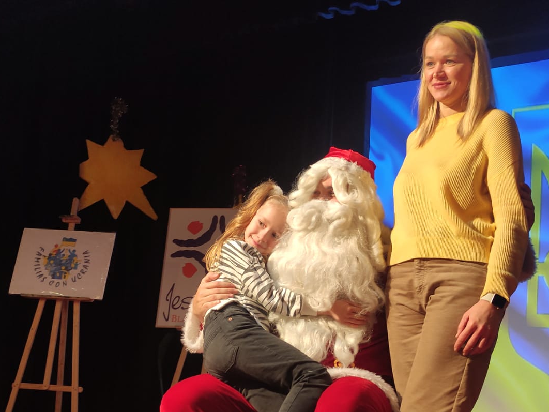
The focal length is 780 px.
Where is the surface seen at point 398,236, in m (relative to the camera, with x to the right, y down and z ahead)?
(0.32, 0.08, 1.99)

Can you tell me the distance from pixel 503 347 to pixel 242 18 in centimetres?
284

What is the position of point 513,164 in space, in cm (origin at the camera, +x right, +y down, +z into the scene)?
(57, -10, 183)

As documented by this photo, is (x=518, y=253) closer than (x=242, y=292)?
Yes

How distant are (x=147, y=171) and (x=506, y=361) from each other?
288 centimetres

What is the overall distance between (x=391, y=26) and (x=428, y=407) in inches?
151

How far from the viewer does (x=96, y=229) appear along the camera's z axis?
5.59 m

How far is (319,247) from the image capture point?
2049 mm

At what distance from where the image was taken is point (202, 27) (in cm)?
567

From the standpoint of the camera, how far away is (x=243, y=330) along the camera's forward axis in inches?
78.9

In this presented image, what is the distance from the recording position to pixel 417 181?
1.95 meters

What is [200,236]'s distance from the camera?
5.08 metres

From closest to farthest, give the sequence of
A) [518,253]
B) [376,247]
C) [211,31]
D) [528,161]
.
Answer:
[518,253] < [376,247] < [528,161] < [211,31]

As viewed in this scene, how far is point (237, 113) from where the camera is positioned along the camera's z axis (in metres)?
5.92

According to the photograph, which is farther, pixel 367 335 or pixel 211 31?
pixel 211 31

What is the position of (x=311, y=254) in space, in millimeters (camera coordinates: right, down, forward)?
(98, 128, 2041)

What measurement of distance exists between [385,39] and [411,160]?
3373 mm

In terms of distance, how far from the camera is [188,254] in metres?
5.07

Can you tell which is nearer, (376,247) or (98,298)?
(376,247)

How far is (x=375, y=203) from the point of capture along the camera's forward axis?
219 centimetres

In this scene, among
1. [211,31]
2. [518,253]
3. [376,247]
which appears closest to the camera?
[518,253]

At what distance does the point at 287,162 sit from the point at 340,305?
3635mm

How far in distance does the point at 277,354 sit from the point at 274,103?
13.2ft
